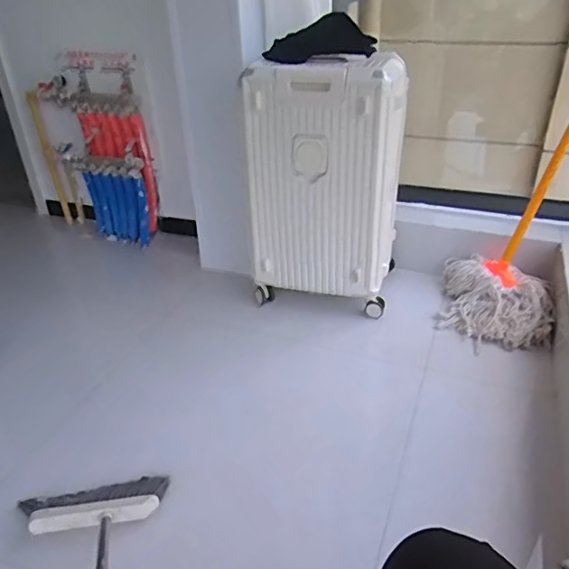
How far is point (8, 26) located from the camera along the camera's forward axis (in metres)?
1.957

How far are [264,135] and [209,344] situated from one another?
2.479 feet

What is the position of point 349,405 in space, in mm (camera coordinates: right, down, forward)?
(171, 317, 1353)

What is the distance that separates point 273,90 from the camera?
1305 mm

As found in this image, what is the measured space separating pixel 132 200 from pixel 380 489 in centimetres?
145.0

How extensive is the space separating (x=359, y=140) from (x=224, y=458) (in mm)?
866

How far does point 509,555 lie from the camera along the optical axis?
101.9 centimetres

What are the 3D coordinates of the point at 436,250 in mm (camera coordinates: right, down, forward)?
(520, -116, 1767)

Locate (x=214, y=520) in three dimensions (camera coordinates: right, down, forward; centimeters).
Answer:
(-14.6, 49.4, 108.3)

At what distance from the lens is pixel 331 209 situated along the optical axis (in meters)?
1.443

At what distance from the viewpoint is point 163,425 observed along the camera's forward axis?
1.384m

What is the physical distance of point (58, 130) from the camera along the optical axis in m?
2.026

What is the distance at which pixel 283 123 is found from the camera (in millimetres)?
1349

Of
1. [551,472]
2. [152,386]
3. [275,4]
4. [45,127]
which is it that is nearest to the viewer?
[551,472]

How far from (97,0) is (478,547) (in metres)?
2.010

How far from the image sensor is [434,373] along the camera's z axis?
4.535ft

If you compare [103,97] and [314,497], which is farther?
[103,97]

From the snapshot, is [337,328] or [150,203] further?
[150,203]

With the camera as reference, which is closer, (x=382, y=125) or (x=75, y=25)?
(x=382, y=125)

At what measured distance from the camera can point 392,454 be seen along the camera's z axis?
1.216m

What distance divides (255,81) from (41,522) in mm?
1098

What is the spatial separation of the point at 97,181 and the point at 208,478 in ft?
4.453

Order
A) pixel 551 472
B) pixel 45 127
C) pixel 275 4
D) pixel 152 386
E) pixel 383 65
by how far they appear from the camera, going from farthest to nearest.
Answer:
pixel 45 127, pixel 152 386, pixel 275 4, pixel 383 65, pixel 551 472
